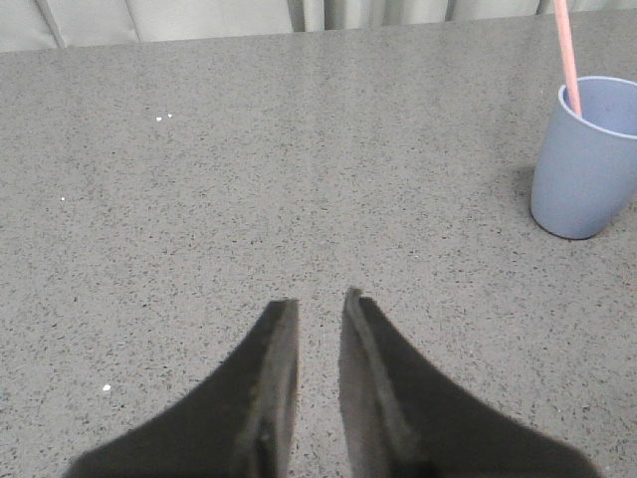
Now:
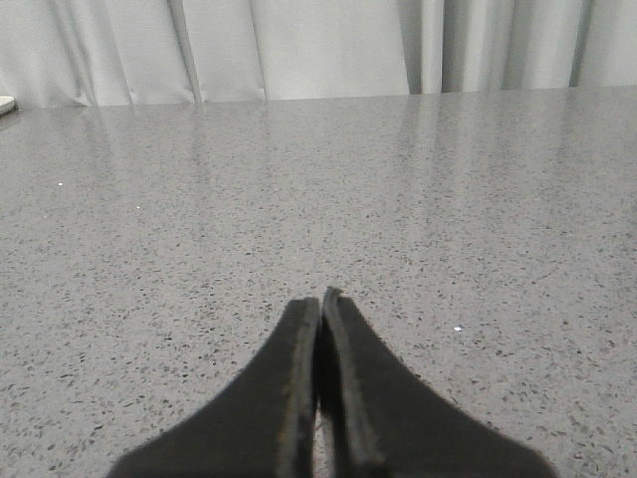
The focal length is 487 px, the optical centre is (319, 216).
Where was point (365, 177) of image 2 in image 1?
[249, 181]
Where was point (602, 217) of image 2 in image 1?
[442, 228]
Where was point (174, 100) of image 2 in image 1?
[33, 46]
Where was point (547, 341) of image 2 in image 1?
hidden
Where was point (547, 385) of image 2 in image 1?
hidden
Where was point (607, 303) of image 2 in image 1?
[429, 334]
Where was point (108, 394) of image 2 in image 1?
out of view
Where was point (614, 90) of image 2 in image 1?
[483, 28]
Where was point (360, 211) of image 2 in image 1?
[244, 233]
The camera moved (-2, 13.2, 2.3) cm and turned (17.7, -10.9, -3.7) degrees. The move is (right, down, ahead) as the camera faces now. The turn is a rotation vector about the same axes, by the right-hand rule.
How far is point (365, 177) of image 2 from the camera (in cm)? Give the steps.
Same point in image 1: (249, 181)
Lens distortion: small
Without the rotation = (249, 181) rotated by (-17.7, 10.9, 3.7) degrees = (340, 332)
Shift in y = 332 - 177 = 155 px
Pixels from centre = 332 - 216 = 116 px
Depth = (focal length * move down - pixels from centre * move ahead) / shift = (487 * 13.2 - 116 * 2.3) / 155 = (6428.4 - 266.8) / 155 = 6161.6 / 155 = 39.8 cm
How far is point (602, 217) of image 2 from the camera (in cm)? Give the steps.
Same point in image 1: (442, 228)
Lens distortion: small
Without the rotation = (442, 228) rotated by (-17.7, 10.9, 3.7) degrees = (553, 405)
Shift in y = 405 - 217 = 188 px
Pixels from centre = 405 - 216 = 189 px
Depth = (focal length * move down - pixels from centre * move ahead) / shift = (487 * 13.2 - 189 * 2.3) / 188 = (6428.4 - 434.7) / 188 = 5993.7 / 188 = 31.9 cm
